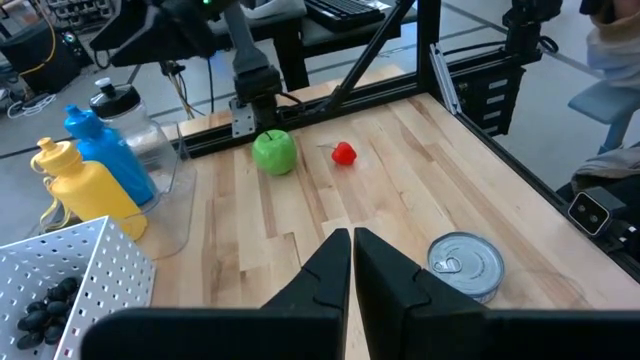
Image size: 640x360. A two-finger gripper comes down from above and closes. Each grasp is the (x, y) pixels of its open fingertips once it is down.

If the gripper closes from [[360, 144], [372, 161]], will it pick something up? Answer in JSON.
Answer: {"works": false, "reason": "misses"}

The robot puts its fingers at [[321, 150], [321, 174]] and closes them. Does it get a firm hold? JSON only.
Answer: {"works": false, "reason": "misses"}

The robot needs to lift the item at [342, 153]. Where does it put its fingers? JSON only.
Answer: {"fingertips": [[330, 165], [357, 152]]}

